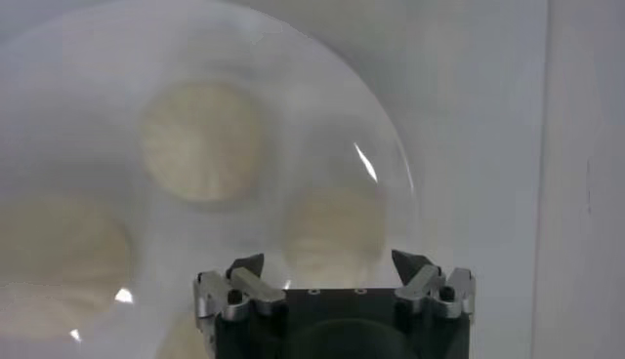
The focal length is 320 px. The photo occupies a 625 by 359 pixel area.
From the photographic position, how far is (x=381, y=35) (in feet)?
0.874

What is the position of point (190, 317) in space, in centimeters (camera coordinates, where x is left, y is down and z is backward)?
(8.6, 9.2, -22.2)

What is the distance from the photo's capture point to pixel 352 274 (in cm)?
25.6

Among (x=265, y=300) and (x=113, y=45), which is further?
(x=113, y=45)

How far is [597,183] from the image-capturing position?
32.0 cm

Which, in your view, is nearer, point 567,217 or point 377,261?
point 377,261

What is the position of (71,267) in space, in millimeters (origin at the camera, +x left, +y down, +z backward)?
(147, 50, -193)

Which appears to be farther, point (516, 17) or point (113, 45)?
point (516, 17)

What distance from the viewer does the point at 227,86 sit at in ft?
0.722

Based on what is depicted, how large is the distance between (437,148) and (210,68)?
0.198 m

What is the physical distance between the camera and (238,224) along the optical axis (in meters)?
0.231

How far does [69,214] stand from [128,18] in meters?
0.123

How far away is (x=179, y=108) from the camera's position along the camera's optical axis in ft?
0.698

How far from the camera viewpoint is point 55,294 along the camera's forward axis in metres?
0.189

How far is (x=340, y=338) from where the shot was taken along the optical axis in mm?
129

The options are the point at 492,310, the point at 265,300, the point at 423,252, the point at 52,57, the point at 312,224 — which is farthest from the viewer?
the point at 492,310

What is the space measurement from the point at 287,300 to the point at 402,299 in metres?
0.054

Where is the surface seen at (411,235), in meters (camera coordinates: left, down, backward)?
(-0.079, 0.041, -0.263)

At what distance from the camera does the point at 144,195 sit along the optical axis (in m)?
0.210

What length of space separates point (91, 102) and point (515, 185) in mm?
360

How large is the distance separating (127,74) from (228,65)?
0.062 metres

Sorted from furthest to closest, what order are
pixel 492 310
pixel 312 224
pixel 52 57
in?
pixel 492 310 > pixel 312 224 > pixel 52 57

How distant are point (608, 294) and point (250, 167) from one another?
0.381 m
